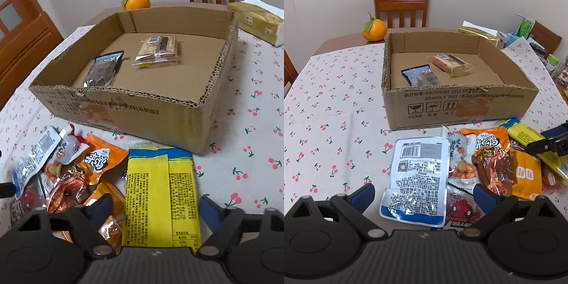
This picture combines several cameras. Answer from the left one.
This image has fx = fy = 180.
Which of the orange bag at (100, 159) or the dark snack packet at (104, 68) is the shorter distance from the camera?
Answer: The orange bag, by the look of it.
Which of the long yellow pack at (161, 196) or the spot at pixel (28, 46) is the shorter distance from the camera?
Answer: The long yellow pack at (161, 196), by the look of it.
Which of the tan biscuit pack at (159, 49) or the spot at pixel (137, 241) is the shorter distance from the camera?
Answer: The spot at pixel (137, 241), by the look of it.
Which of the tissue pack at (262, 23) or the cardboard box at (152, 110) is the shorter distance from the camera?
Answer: The cardboard box, by the look of it.
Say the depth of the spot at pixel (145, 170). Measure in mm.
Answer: Roughly 169 millimeters from the viewpoint.
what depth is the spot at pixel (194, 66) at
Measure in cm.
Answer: The camera is 24.0 centimeters from the spot at pixel (194, 66).
